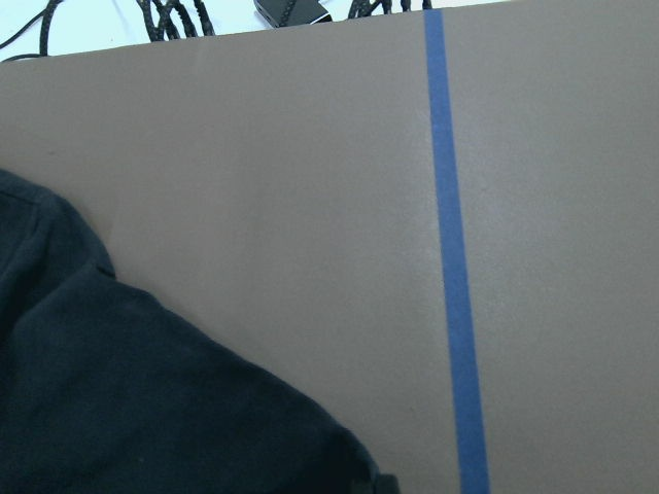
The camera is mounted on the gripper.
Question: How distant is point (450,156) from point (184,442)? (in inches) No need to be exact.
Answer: I get 7in.

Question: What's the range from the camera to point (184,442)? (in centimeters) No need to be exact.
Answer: Its depth is about 18cm.

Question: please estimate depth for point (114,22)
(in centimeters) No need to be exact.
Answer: About 49cm from the camera.

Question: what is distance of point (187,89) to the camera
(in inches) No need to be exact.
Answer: Point (187,89) sits about 11in away.

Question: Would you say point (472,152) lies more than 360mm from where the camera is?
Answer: Nope.

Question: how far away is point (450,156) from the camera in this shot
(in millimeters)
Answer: I'd say 228mm.

